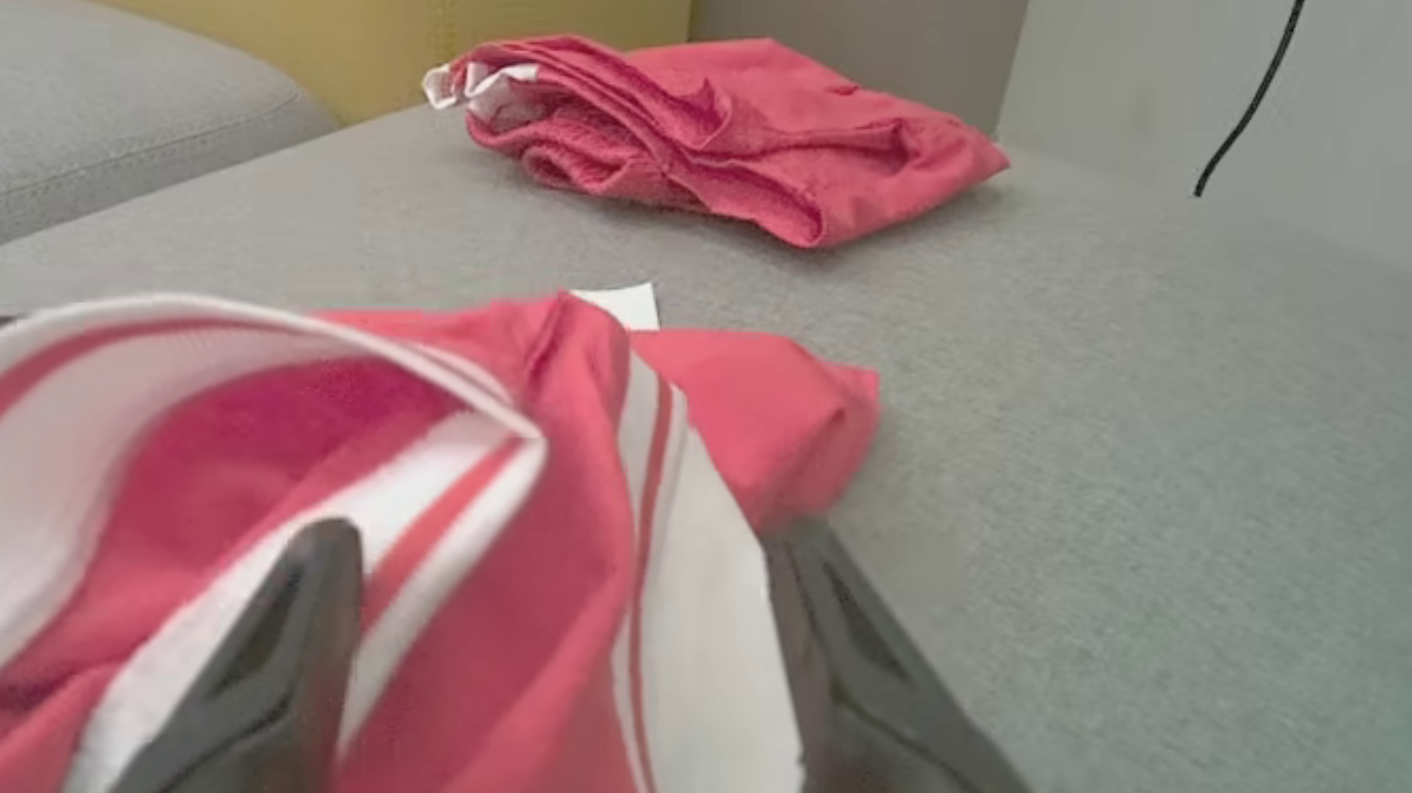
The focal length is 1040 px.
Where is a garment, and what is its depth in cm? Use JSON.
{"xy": [713, 127], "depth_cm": 34.1}
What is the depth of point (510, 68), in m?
0.374
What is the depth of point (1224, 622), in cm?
23.2
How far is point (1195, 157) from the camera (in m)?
0.890
